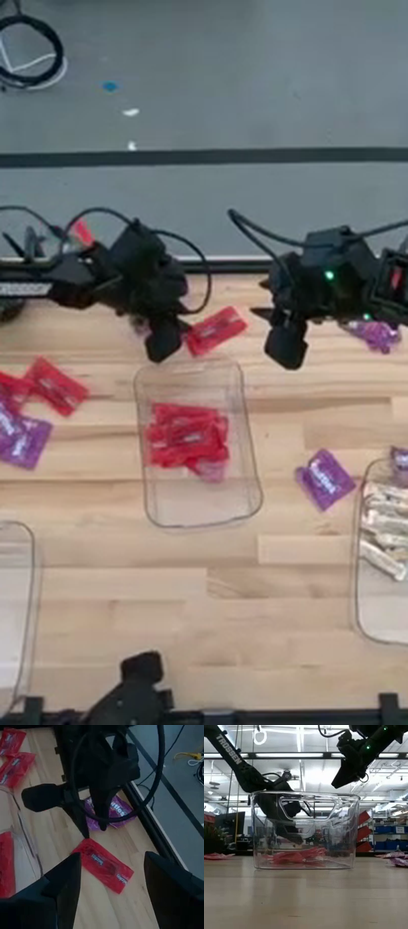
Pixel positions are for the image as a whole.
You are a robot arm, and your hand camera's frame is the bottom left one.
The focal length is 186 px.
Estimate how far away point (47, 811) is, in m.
0.379
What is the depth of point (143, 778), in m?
1.770
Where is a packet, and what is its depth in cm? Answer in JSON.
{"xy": [104, 865], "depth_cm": 33.2}
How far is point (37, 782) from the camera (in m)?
0.416
